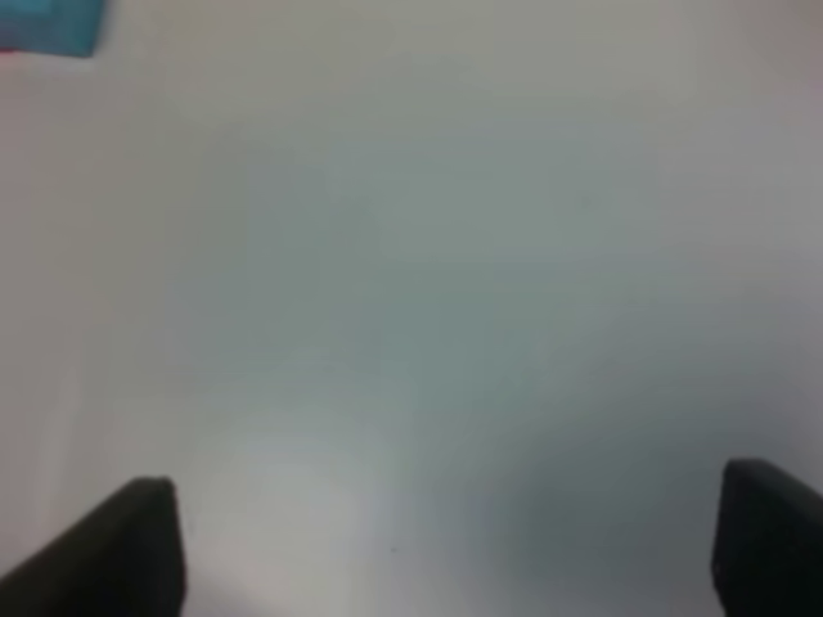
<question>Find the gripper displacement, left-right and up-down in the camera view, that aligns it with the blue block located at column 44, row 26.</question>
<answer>0.164 metres to the left / 0.060 metres up</answer>
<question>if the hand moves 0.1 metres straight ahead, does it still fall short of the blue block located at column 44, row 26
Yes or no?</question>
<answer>yes</answer>
